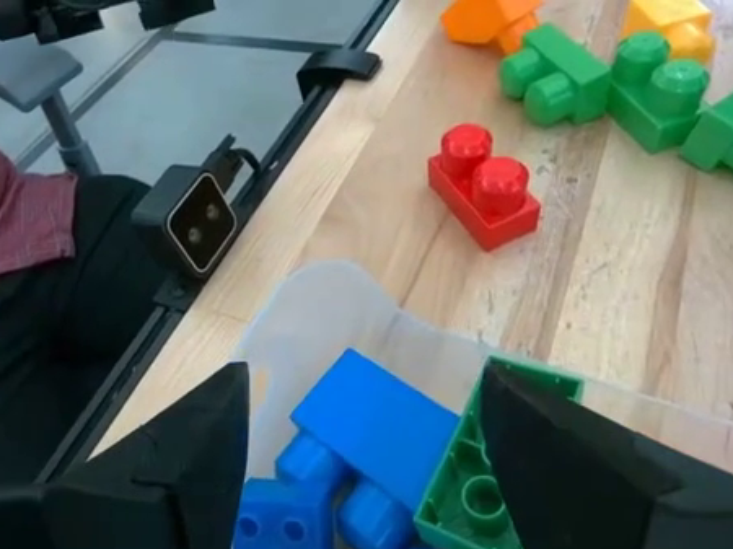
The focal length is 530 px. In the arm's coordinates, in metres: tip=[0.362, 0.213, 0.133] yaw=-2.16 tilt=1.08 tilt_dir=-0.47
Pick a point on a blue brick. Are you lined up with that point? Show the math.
Blue brick: pixel (282, 528)
Where the gripper would land if it went straight down: (411, 523)
Offset right in the image: about -0.041 m
Offset up in the image: about -0.003 m
Image right, in the arm's axes = (cos(yaw), sin(yaw)) = (cos(-2.16), sin(-2.16)) = (-0.556, -0.831)
Image up, in the arm's axes = (-sin(yaw), cos(yaw)) = (0.831, -0.556)
Move = offset right * image right + offset up * image up = -0.041 * (-0.556, -0.831) + (-0.003) * (0.831, -0.556) = (0.020, 0.036) m
Target = tip + move = (0.362, 0.213) + (0.020, 0.036) = (0.382, 0.249) m
Distance to move = sqrt(0.020^2 + 0.036^2) = 0.041 m
Lined up (within 0.02 m)? 0.041 >= 0.02, so no
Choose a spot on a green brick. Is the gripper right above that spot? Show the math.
Green brick: pixel (554, 75)
Where the gripper would land if it went straight down: (411, 523)
Offset right in the image: about 0.112 m
Offset up in the image: about 0.237 m
Image right, in the arm's axes = (cos(yaw), sin(yaw)) = (cos(-2.16), sin(-2.16)) = (-0.556, -0.831)
Image up, in the arm's axes = (-sin(yaw), cos(yaw)) = (0.831, -0.556)
Move = offset right * image right + offset up * image up = 0.112 * (-0.556, -0.831) + 0.237 * (0.831, -0.556) = (0.135, -0.225) m
Target = tip + move = (0.362, 0.213) + (0.135, -0.225) = (0.497, -0.012) m
Distance to move = sqrt(0.135^2 + (-0.225)^2) = 0.262 m
Lined up (within 0.02 m)? 0.262 >= 0.02, so no
